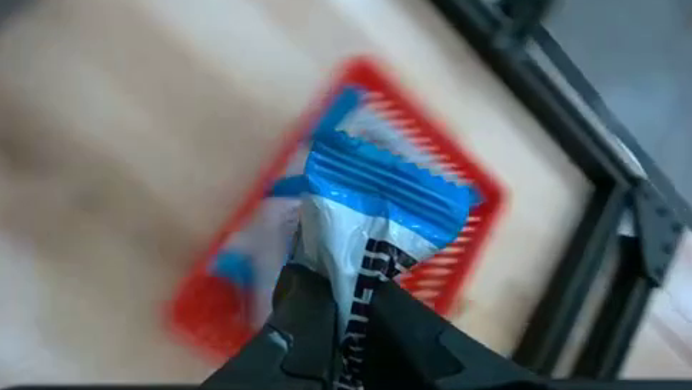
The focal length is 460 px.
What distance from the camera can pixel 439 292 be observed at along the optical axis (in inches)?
9.45

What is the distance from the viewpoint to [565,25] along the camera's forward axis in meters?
1.740

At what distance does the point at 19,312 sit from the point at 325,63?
20.7 cm

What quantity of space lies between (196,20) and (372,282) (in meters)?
0.211

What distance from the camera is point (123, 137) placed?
0.742 feet

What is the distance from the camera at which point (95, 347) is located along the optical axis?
208 millimetres

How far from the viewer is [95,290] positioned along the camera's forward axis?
21.2 centimetres

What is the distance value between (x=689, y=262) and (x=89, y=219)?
0.448 m

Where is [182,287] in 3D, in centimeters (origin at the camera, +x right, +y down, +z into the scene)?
(-8.4, 4.7, 23.0)

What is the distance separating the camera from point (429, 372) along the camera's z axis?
62 millimetres

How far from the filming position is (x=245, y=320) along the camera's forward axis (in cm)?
21.9

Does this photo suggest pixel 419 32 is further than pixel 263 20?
Yes

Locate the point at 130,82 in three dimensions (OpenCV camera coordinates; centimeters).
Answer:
(-11.0, -5.8, 23.1)

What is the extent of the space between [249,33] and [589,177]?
27.3cm

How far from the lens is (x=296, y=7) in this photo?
27.8 centimetres

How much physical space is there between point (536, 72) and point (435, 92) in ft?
0.244

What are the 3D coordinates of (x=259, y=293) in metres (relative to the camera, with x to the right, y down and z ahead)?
(-0.041, 0.047, 0.218)

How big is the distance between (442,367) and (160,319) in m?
0.196

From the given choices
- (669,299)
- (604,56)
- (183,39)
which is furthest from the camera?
(604,56)

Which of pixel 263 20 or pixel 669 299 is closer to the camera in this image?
pixel 263 20

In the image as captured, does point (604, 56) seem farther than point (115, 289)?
Yes

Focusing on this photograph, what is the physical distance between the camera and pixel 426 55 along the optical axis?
0.317 m

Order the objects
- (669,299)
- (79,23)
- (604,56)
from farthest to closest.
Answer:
(604,56)
(669,299)
(79,23)
